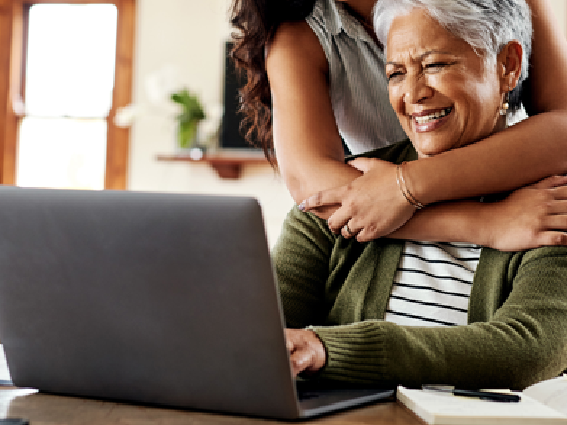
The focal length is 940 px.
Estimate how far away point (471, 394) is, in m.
0.988
